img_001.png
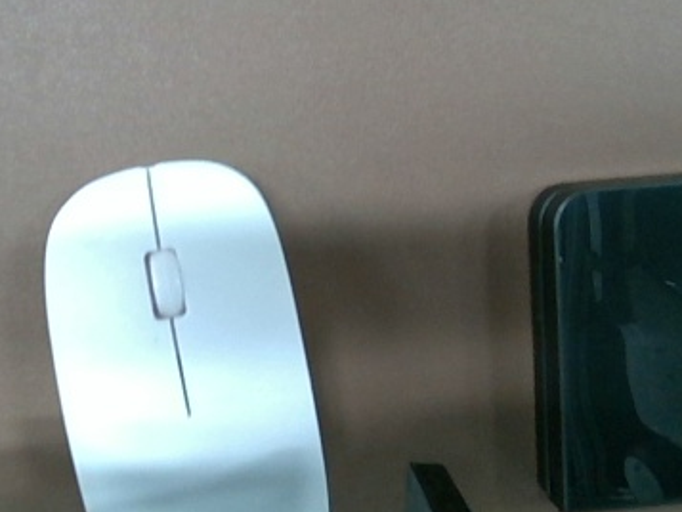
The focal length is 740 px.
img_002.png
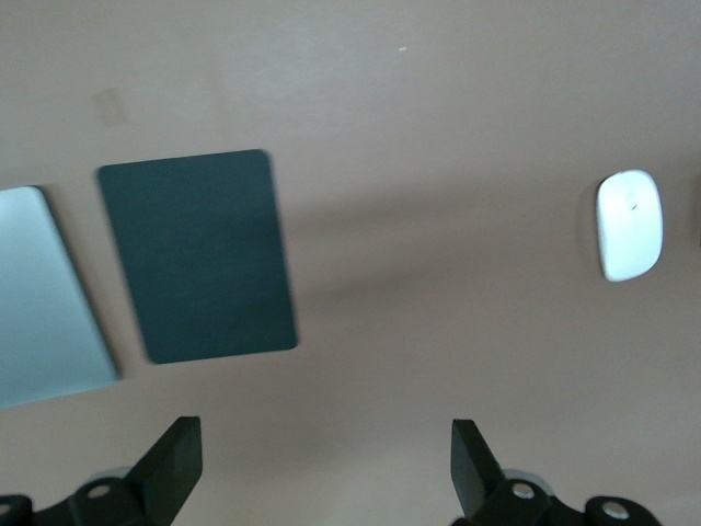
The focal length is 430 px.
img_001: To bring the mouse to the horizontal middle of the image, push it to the right.
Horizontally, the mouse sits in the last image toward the right.
